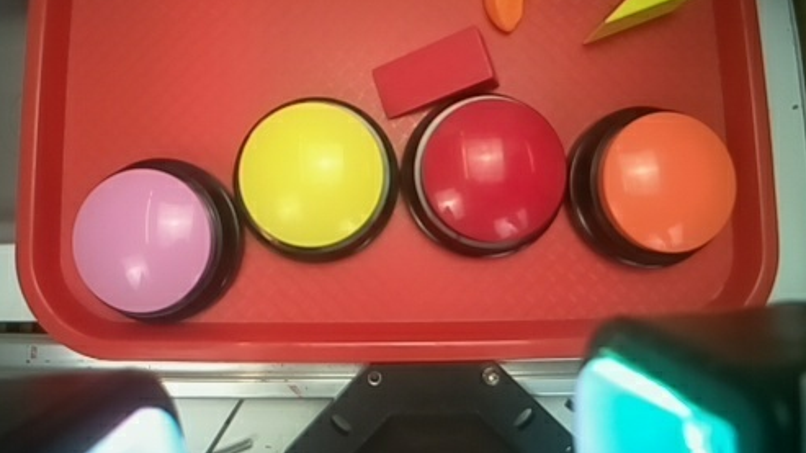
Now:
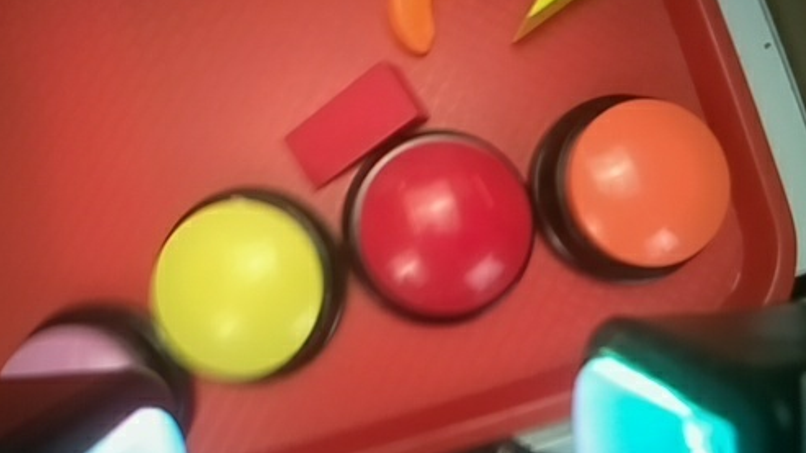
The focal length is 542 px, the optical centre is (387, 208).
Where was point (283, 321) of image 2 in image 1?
[341, 212]
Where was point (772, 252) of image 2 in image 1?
[755, 273]
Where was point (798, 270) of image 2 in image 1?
[773, 295]
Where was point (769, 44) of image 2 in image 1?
[796, 107]
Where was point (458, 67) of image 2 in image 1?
[533, 52]
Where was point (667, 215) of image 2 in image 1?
[677, 213]
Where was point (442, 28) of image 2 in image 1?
[527, 16]
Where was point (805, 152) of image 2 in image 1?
[803, 203]
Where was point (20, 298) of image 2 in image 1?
[113, 144]
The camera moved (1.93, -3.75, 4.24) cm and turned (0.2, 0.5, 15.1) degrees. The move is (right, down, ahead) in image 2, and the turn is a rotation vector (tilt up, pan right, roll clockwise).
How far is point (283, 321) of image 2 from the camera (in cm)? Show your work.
Same point in image 1: (341, 212)
Lens distortion: small
With the camera's turn undone = (341, 212) rotated by (-0.2, -0.5, -15.1) degrees = (339, 226)
Parallax in y = 226 - 321 = -95 px
Pixels from centre = 226 - 208 = 18 px
Depth = (focal length × move down - pixels from centre × move ahead) / parallax = (542 × (-3.75) - 18 × 4.24) / (-95) = (-2032.5 - 76.32) / (-95) = -2108.82 / (-95) = 22.2 cm
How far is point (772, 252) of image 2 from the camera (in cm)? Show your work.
Same point in image 1: (755, 273)
Lens distortion: too large to triangulate
Depth ≈ 24.9 cm
